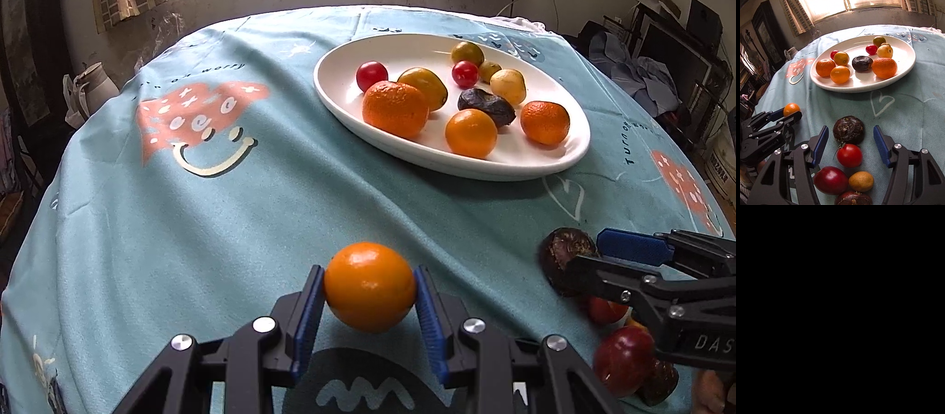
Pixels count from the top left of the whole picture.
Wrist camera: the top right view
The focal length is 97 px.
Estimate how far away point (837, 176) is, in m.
0.082
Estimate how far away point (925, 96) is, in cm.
12.5
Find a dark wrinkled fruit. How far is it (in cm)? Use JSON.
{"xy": [848, 130], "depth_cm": 11.9}
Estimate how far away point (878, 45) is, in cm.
22.7
